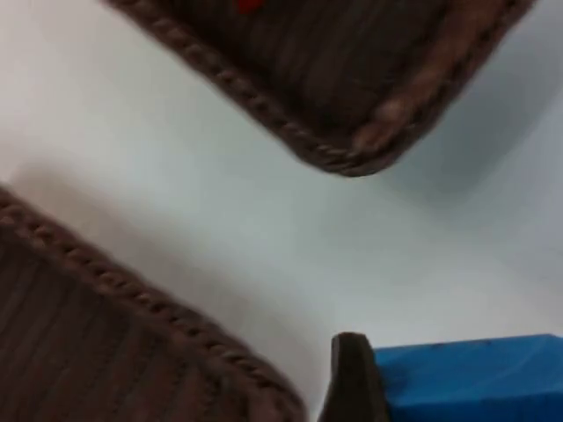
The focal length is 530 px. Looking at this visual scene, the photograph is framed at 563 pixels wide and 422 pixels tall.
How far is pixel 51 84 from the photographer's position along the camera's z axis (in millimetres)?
375

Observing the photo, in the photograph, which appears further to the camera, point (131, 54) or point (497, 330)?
point (131, 54)

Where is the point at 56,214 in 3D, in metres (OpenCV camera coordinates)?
(-0.149, -0.007, 0.360)

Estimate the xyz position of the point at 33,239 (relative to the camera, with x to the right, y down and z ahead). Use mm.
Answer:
(-133, 7, 291)

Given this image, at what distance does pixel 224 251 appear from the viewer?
34.1cm

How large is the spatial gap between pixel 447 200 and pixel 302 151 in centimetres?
10.6

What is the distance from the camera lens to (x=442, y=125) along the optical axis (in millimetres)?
332

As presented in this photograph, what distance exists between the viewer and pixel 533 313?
310 millimetres

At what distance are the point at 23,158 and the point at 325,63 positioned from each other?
0.214 metres

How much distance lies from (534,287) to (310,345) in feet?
0.439

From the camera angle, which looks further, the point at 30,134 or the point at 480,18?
the point at 30,134

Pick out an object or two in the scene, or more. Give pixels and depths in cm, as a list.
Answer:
- blue cube [471, 377]: 10.7 cm

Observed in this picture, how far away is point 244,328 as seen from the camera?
1.090 ft

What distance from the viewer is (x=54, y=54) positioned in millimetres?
378

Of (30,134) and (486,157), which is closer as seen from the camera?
(486,157)

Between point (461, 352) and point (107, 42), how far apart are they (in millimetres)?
337

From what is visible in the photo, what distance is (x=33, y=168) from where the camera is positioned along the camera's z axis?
36.7 cm

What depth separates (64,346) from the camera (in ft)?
1.103
